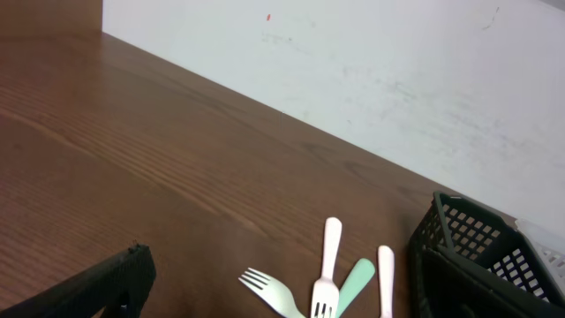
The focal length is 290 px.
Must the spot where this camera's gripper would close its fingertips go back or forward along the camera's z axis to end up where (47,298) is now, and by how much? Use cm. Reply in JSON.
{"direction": "back", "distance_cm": 3.4}

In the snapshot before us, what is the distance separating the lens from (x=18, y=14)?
1.563 feet

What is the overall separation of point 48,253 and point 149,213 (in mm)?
88

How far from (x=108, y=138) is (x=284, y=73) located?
1.131 ft

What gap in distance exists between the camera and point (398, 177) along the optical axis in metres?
0.582

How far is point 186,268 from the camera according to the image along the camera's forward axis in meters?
0.266

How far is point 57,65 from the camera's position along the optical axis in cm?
46.3

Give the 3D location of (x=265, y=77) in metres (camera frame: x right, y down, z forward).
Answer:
(-0.041, -0.170, 0.595)

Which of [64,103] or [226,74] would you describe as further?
[226,74]

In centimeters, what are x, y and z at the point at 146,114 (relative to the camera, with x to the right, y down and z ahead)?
(-21.5, -7.0, 44.4)

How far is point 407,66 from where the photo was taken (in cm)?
51.3

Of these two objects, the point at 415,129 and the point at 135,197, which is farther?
the point at 415,129

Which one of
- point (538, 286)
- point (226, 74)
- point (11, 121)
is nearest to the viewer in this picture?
point (538, 286)

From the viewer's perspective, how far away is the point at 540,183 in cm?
55.3

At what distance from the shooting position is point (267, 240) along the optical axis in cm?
32.9

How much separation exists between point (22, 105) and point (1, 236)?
0.212 m

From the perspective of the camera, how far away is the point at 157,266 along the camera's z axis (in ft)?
0.842

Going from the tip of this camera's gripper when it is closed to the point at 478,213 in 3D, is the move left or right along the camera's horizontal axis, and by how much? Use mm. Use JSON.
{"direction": "right", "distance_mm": 241}

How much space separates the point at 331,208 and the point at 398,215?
132 millimetres

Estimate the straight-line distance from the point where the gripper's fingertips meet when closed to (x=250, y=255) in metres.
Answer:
0.222

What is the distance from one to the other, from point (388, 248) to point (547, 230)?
460 millimetres

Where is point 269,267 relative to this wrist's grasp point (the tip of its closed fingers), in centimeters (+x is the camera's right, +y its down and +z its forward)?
(-1.5, 8.0, 20.6)

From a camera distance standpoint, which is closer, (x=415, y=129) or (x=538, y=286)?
(x=538, y=286)

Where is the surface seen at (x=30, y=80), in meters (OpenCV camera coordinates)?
(-0.364, -0.112, 0.405)

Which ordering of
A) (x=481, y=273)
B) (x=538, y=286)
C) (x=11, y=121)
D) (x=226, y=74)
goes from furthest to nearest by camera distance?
(x=226, y=74), (x=11, y=121), (x=538, y=286), (x=481, y=273)

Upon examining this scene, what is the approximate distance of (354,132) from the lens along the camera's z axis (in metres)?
0.604

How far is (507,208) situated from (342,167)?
377 mm
